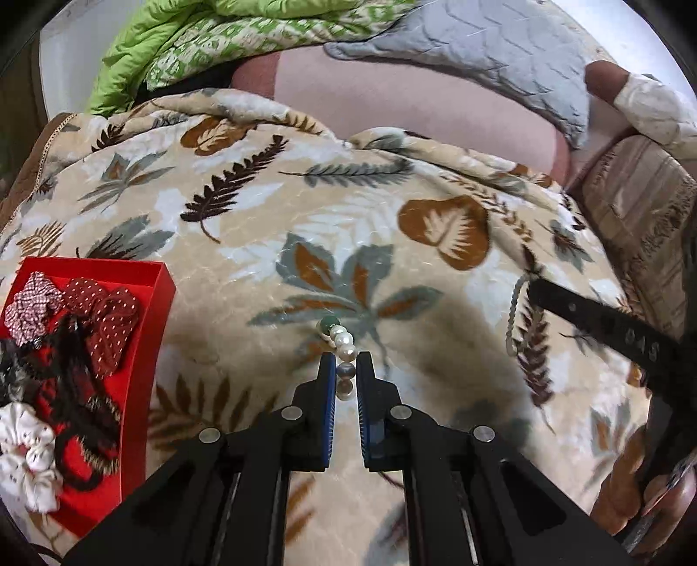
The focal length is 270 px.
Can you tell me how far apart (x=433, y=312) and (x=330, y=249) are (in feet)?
0.38

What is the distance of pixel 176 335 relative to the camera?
179 mm

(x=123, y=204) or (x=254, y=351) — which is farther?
(x=123, y=204)

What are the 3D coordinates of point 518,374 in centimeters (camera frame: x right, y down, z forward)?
(15.6, 7.7, 19.9)

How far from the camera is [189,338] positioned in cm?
18.1

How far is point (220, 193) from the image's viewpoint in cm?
27.6

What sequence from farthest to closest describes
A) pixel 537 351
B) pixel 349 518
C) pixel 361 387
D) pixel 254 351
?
pixel 537 351 → pixel 254 351 → pixel 349 518 → pixel 361 387

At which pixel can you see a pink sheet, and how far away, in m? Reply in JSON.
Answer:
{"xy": [392, 105], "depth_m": 0.387}

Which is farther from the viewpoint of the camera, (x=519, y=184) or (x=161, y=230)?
(x=519, y=184)

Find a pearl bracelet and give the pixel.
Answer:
(342, 344)

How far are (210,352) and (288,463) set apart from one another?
0.14 metres

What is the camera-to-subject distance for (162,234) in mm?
232

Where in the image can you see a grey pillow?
(479, 48)

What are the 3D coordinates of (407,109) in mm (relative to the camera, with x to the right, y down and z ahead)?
(110, -326, 393)

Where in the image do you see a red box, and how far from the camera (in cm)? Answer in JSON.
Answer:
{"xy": [144, 331], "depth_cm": 14.7}

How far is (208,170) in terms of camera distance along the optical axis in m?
0.30

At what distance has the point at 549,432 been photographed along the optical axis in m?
0.18

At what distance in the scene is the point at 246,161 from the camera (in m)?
0.32

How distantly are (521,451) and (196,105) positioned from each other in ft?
2.06

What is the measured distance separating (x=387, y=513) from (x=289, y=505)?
6.7 centimetres

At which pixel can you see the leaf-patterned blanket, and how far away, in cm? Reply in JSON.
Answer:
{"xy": [270, 227], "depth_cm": 26.0}

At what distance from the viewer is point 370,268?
0.25m
